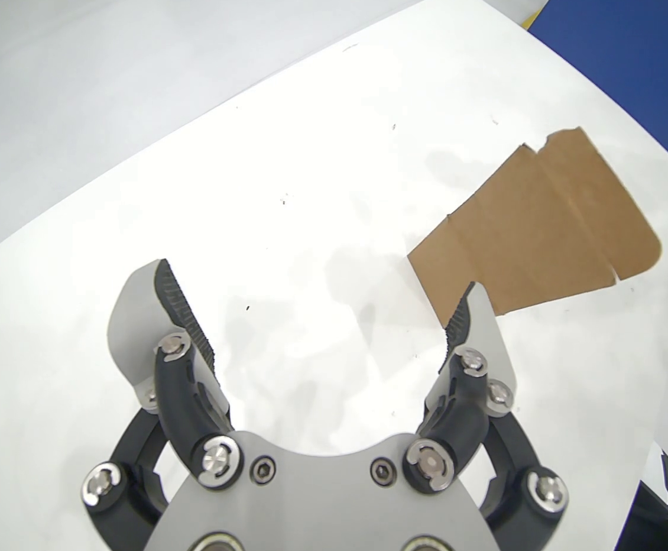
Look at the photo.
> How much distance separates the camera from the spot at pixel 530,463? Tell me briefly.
In this image, the depth of the spot at pixel 530,463 is roughly 7.2 cm.
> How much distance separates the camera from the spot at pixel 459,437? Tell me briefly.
In this image, the depth of the spot at pixel 459,437 is roughly 6.7 cm.
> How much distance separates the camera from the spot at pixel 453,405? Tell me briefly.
In this image, the depth of the spot at pixel 453,405 is roughly 7.6 cm.
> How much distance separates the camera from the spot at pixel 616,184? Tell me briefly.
In this image, the depth of the spot at pixel 616,184 is roughly 12.7 cm.
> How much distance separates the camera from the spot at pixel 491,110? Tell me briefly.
In this image, the depth of the spot at pixel 491,110 is roughly 39.8 cm.
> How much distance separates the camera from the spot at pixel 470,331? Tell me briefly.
In this image, the depth of the spot at pixel 470,331 is roughly 9.8 cm.
